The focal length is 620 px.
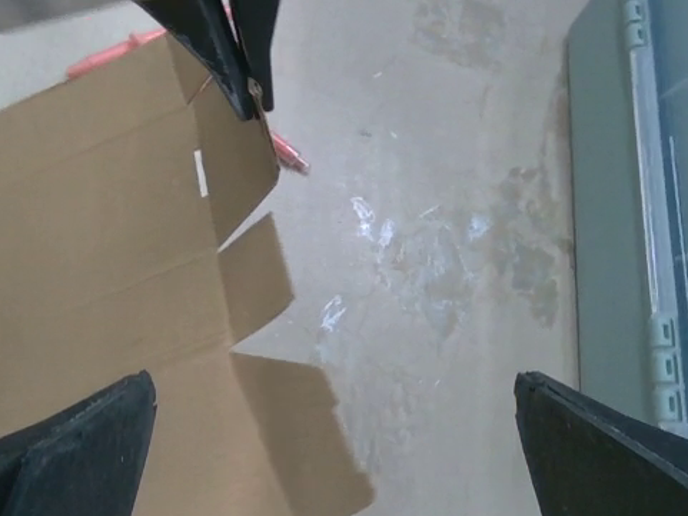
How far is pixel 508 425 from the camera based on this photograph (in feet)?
1.394

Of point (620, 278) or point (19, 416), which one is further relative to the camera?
point (620, 278)

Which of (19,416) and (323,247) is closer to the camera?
(19,416)

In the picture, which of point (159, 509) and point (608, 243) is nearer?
point (159, 509)

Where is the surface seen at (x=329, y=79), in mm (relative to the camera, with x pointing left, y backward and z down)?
(11, -465, -134)

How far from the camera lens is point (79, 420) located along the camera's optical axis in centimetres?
10.5

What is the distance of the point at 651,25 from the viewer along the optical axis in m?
0.416

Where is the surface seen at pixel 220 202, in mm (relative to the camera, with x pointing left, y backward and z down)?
(58, -291, -26)

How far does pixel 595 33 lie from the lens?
1.599ft

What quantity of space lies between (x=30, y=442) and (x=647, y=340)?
35.3 centimetres

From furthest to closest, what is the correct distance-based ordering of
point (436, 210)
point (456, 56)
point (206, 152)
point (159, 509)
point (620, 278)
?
point (456, 56), point (436, 210), point (620, 278), point (206, 152), point (159, 509)

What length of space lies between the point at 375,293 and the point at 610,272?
161 mm

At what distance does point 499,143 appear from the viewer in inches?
19.38

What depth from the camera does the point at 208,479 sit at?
0.263m

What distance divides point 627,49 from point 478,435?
27.9cm

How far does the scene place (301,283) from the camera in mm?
413

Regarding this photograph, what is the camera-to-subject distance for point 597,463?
0.329ft

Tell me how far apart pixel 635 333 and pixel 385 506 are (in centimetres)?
18.8

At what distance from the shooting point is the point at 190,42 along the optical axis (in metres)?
0.191

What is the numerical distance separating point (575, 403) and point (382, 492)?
300 mm

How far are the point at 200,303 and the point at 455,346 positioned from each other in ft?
0.681

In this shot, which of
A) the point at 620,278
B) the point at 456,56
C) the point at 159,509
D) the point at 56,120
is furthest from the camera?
the point at 456,56

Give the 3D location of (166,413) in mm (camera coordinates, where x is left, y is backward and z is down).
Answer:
(79, -275, 69)
